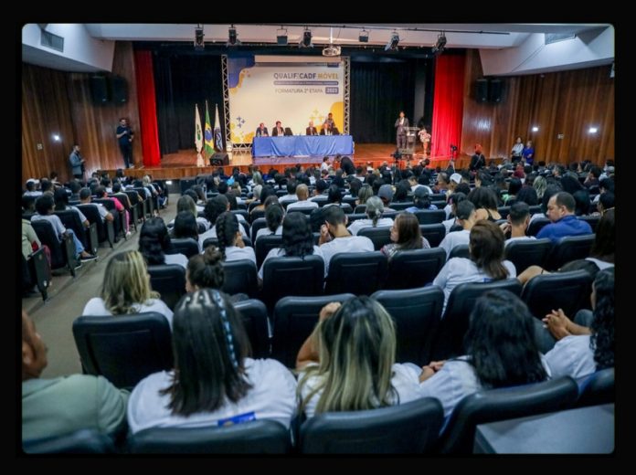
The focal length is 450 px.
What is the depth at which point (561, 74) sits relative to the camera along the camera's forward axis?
12828 mm

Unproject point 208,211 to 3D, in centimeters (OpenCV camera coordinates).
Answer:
(-113, -27, 467)

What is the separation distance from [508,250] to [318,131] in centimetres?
1275

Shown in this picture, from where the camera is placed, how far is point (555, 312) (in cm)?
224

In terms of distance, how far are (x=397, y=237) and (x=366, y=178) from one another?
3.93 metres

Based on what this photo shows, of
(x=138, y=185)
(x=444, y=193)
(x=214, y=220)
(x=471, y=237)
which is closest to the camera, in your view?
(x=471, y=237)

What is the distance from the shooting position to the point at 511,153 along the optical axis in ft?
46.9

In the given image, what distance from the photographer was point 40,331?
396cm

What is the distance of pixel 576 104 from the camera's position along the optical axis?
12.4 metres

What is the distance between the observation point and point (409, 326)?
101 inches

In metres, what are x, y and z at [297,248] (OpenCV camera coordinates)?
(-0.14, 0.07, 3.12)

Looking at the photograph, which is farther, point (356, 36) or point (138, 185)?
point (356, 36)

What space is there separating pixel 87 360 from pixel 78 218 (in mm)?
3835

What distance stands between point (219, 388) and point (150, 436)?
257mm

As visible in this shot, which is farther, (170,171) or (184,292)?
(170,171)

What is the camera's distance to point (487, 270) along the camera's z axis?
2742 millimetres

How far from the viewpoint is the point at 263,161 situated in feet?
43.6

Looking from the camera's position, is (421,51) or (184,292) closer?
(184,292)

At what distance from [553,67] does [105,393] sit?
13247 millimetres

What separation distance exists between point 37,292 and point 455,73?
1400 centimetres

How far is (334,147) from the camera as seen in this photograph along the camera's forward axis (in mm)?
13875

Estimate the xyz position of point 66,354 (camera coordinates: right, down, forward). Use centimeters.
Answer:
(-198, 92, 353)

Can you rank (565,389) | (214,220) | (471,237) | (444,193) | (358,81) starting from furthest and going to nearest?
(358,81) → (444,193) → (214,220) → (471,237) → (565,389)
